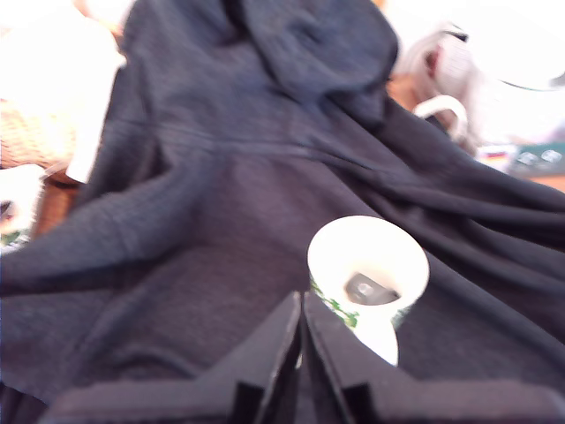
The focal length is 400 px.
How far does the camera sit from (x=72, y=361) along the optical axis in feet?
1.001

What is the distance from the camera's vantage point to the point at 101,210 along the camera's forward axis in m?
0.328

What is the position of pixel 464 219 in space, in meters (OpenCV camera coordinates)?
(0.176, 0.009, 0.393)

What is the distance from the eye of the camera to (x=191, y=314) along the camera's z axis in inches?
13.64

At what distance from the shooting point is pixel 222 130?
0.377 metres

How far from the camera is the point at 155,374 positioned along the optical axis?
315 mm

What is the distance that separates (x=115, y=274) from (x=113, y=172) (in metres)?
0.095

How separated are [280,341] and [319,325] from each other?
0.043 ft

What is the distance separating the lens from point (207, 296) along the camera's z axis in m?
0.358

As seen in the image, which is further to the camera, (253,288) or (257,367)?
(253,288)

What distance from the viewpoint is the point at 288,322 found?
10.7 centimetres

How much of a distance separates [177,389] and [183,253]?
1.105 ft

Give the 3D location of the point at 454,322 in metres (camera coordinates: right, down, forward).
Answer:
(0.145, 0.097, 0.347)

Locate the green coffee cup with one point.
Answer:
(369, 274)

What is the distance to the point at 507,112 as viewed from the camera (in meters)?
0.394

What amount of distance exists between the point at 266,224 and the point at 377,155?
0.456 feet
